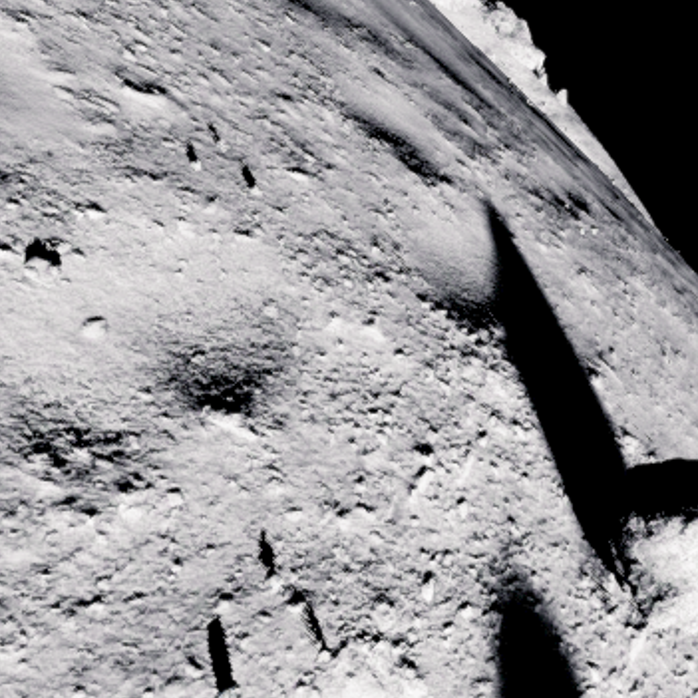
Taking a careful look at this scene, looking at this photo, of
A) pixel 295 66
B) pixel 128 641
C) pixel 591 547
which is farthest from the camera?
pixel 295 66

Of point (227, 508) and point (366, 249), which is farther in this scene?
point (366, 249)

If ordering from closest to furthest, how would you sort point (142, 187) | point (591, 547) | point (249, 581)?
point (249, 581) → point (142, 187) → point (591, 547)

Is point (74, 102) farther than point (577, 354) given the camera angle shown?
No

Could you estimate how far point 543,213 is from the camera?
14.0ft

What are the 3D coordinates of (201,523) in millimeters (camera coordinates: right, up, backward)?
(-330, -404, -1477)

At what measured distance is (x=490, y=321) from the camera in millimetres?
2785

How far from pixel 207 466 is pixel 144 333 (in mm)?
370

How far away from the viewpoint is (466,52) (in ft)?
21.8

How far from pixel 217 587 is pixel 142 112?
4.90 feet

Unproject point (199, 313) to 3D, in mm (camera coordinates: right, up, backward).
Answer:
(-390, 90, -1765)

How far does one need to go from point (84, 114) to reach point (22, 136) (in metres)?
0.24

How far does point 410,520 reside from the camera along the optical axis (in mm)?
1838

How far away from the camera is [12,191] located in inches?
64.8

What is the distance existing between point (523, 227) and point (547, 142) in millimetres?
2984

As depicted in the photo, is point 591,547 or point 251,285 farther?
point 591,547

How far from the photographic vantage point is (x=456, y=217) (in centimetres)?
324

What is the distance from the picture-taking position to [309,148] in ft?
8.82

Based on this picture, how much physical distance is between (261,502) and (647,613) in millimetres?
1428

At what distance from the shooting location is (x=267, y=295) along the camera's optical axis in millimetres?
1951

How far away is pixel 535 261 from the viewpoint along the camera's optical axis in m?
3.61

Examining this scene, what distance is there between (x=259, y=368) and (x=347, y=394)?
11.7 inches

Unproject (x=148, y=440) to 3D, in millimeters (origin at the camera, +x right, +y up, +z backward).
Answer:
(-453, -215, -1505)
